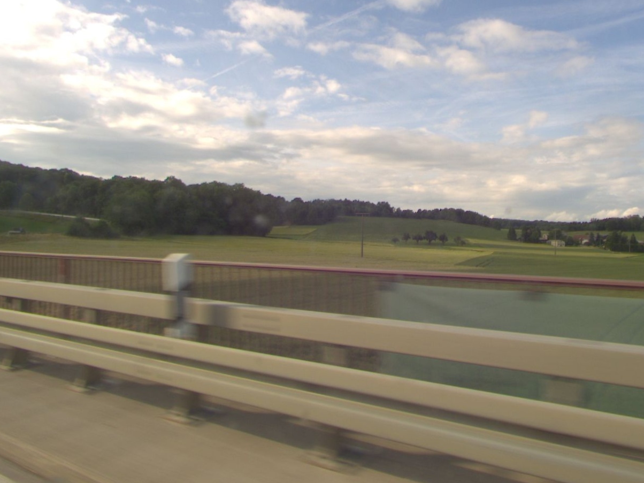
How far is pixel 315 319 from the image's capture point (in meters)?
45.0

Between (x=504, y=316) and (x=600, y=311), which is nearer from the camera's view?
(x=504, y=316)

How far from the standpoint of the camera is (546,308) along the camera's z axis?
5302 centimetres

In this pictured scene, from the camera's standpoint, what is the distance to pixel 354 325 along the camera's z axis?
42.7 metres

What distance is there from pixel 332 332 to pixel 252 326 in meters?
5.99

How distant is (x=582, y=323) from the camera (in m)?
42.8

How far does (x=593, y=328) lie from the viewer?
41020 mm

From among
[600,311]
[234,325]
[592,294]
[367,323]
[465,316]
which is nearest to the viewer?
[234,325]

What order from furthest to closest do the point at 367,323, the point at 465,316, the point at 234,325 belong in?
the point at 465,316, the point at 367,323, the point at 234,325

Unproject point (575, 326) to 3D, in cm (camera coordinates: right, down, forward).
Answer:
(2092, 675, 4149)

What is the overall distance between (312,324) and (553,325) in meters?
19.8

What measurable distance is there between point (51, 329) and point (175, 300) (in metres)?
1.66

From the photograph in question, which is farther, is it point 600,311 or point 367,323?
point 600,311

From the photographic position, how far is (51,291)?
202 inches

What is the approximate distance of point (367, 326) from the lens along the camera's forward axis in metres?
42.0

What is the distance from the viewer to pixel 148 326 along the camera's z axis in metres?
5.90

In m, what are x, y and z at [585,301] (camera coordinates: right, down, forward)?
(31.23, 6.80, 59.27)

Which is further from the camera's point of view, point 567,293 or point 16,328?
point 567,293

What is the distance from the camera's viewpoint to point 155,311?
144 inches

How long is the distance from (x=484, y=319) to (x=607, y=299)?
27.7m

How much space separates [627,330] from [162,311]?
4470 cm

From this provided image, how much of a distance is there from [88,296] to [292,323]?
38305mm

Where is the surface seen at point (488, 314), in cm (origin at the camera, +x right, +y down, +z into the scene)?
(1571, 656, 4829)
